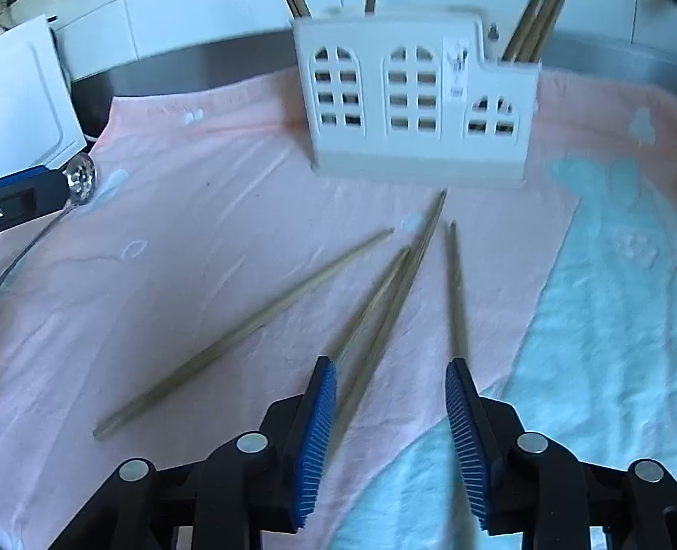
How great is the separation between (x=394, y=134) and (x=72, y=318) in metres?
0.30

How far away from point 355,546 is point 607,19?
497mm

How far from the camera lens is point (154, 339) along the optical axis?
0.24m

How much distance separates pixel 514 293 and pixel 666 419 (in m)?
0.12

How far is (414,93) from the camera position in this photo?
0.901ft

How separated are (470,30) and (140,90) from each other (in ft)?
1.59

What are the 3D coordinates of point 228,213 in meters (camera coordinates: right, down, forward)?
(-0.094, -0.051, 0.327)

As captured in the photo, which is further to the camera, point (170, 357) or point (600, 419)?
point (170, 357)

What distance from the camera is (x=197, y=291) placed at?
0.26 metres

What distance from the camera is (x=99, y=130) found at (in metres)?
0.57

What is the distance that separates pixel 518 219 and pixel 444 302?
103 mm

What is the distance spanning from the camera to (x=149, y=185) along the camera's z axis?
0.39 metres

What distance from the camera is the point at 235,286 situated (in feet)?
0.86

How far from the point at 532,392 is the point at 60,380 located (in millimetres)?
295

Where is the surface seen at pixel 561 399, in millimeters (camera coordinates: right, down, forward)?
(109, 63, 170)

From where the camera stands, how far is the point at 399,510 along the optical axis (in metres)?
0.15

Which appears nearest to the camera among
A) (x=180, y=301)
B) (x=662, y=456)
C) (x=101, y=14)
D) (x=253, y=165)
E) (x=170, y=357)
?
(x=662, y=456)

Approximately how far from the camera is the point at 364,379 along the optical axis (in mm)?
199

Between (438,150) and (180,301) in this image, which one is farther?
(438,150)

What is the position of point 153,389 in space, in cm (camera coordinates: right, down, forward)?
(-11.0, 6.6, 21.0)

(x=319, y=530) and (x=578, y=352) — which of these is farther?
(x=578, y=352)

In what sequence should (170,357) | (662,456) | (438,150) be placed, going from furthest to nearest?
(438,150) > (170,357) > (662,456)

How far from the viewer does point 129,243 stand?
12.55 inches
